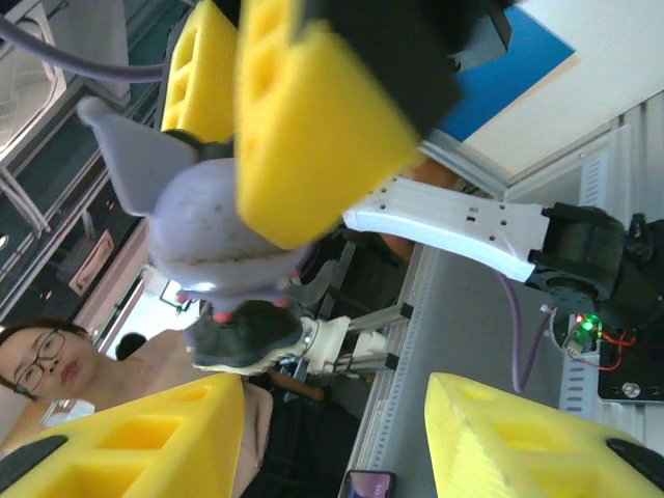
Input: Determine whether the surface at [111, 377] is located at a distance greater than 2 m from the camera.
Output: no
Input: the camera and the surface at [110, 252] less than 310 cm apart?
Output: no
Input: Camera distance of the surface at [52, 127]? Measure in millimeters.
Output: Around 3658 mm.
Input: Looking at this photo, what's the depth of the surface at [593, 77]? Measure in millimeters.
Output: 545 mm from the camera.
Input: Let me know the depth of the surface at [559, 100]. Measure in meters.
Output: I'd estimate 0.591 m.
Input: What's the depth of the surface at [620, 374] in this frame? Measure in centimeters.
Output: 39.4 cm or so.
